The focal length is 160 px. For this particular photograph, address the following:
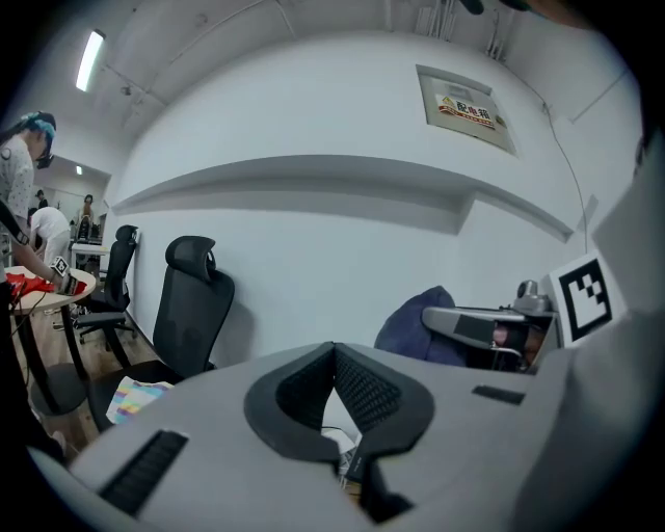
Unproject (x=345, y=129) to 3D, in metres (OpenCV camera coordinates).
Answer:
(0.045, -0.468, 0.438)

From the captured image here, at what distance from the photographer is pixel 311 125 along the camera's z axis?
0.463 meters

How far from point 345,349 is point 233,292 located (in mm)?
564

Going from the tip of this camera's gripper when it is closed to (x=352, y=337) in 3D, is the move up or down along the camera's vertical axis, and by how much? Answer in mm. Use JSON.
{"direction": "down", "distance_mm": 233}

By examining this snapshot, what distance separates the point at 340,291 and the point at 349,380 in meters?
0.520

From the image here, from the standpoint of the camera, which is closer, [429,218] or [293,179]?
[429,218]

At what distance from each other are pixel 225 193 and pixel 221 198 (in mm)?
39

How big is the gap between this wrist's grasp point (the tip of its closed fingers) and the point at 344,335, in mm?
538

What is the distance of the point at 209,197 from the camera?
2.503 feet

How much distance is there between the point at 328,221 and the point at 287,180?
297 millimetres

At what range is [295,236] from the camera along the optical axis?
64.5 cm

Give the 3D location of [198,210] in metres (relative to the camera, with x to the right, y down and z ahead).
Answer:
(-0.838, -0.346, 0.778)

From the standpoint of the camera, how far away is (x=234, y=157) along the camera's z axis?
0.524 m

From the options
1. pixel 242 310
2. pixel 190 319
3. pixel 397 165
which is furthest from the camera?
pixel 242 310

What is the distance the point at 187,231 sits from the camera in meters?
0.795

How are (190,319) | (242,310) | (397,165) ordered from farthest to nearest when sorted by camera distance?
(242,310), (190,319), (397,165)

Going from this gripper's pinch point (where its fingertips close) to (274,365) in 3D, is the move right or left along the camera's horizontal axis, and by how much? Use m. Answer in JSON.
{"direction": "left", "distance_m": 0.039}

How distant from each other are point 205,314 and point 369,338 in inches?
25.88

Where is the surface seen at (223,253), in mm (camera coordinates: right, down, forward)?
(-566, -64, 721)

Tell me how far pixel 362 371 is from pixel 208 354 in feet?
2.238

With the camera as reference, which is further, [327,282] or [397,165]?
[327,282]

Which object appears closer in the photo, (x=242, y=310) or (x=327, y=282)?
(x=327, y=282)

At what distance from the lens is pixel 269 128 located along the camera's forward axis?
1.635 ft

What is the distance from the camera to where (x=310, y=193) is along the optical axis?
2.089 feet

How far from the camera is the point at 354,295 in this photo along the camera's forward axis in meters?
0.592

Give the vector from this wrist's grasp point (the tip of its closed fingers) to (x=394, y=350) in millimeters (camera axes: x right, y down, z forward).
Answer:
(59, 40, 42)

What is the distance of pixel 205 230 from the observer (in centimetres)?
75.7
